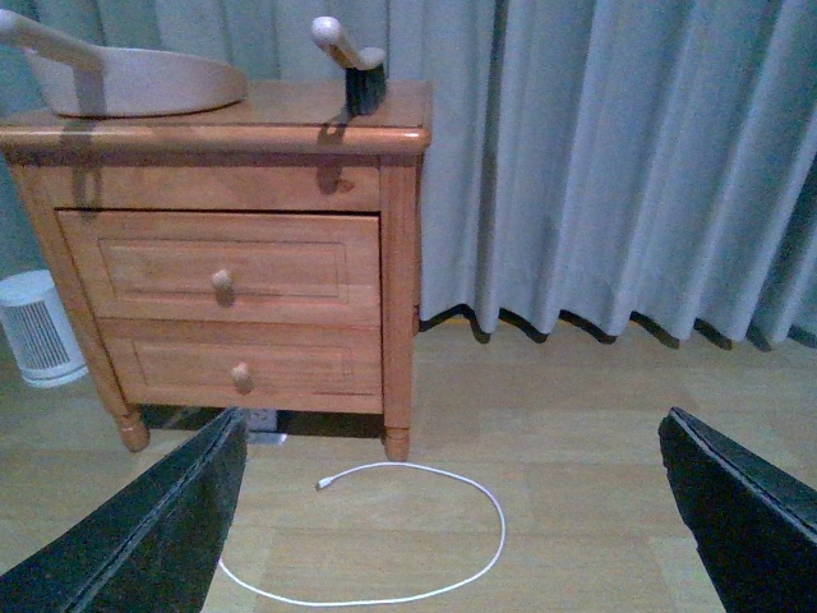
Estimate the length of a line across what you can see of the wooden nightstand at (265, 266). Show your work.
Real size ≈ 44.4 cm
Opposite edges: (47, 260), (417, 271)
Apparent size = sqrt((417 - 47)^2 + (271 - 260)^2) = 370 px
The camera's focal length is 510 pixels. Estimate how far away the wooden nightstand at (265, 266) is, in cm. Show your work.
Distance = focal length * real size / apparent size = 510 * 44.4 / 370 = 61.2 cm
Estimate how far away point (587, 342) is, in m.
1.100
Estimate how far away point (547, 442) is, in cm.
84.7
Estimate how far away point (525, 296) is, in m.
1.058
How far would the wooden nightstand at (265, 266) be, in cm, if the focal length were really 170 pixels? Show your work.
Distance = focal length * real size / apparent size = 170 * 44.4 / 370 = 20.4 cm
